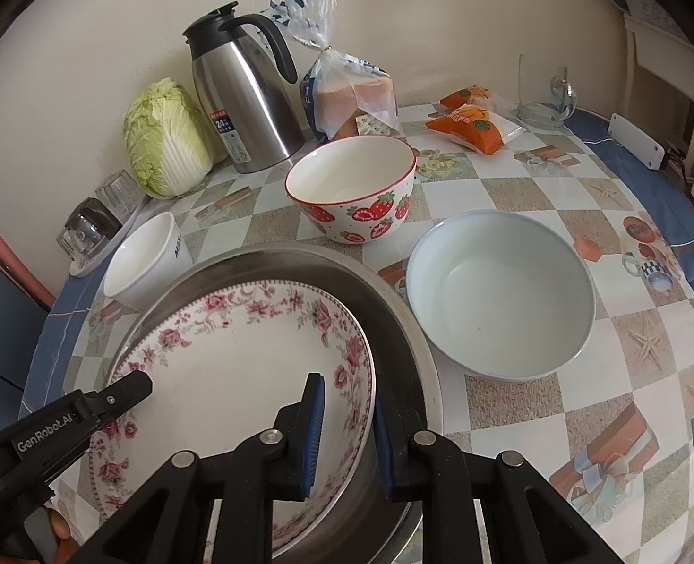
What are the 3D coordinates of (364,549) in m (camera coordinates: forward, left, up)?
(0.080, -0.007, -0.108)

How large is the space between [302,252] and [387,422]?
126 millimetres

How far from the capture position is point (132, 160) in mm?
353

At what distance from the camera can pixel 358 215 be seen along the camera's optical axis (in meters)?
0.217

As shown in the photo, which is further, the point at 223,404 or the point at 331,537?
the point at 223,404

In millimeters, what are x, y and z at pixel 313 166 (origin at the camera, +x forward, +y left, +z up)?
(269, 33, 115)

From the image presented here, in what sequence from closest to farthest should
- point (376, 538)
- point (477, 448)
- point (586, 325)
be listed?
point (376, 538) < point (586, 325) < point (477, 448)

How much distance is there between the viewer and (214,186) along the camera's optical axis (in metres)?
0.434

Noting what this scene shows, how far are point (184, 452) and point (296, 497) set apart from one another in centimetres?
3.4

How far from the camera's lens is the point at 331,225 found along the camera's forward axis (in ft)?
0.757

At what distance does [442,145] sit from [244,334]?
0.330m

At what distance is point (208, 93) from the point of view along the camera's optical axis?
324 mm

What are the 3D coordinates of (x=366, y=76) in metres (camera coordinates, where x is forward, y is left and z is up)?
(0.312, -0.026, 0.271)

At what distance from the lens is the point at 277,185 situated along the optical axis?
36.7 centimetres

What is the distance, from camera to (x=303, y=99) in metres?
0.354

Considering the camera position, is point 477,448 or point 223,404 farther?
point 223,404

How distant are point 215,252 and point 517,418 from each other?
333 mm

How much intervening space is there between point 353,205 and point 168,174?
37.0 cm

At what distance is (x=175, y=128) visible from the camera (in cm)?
35.1

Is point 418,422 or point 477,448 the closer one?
point 418,422

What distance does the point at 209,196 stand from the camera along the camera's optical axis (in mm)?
415

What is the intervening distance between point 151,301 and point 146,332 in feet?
0.298

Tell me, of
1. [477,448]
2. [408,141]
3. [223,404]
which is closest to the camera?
[477,448]
